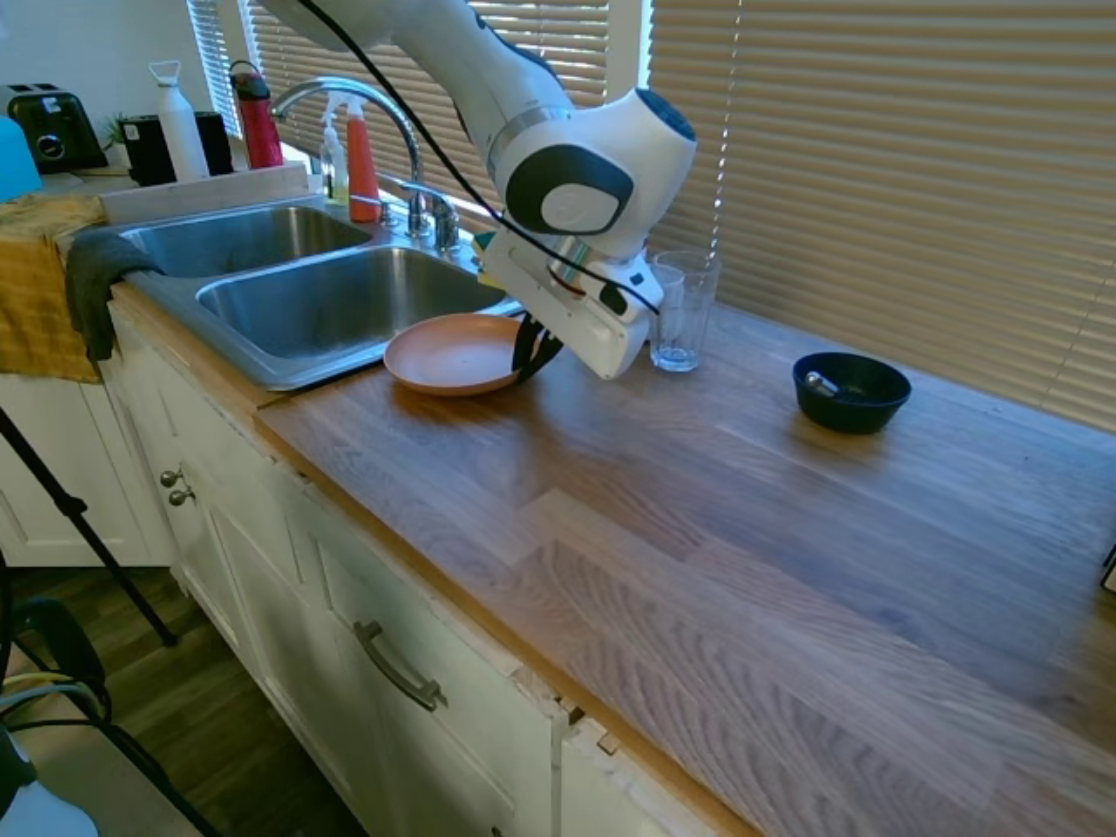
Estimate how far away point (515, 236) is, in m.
0.705
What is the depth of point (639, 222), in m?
0.612
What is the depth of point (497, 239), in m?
0.720
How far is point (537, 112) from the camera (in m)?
0.544
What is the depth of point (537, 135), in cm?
53.1
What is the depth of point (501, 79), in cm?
57.4
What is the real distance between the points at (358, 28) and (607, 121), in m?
0.217
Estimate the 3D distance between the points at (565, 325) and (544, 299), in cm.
3.5
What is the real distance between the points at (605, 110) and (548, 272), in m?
0.186
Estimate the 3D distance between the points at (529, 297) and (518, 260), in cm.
3.9
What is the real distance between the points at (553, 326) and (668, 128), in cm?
23.7
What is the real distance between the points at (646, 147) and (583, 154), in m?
0.061
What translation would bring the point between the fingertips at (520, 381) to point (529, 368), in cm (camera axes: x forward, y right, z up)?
-3.1, 1.2, 1.2
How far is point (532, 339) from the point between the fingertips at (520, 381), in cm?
6.9
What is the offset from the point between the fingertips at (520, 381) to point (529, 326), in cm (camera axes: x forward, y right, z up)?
-5.6, 1.3, 5.6
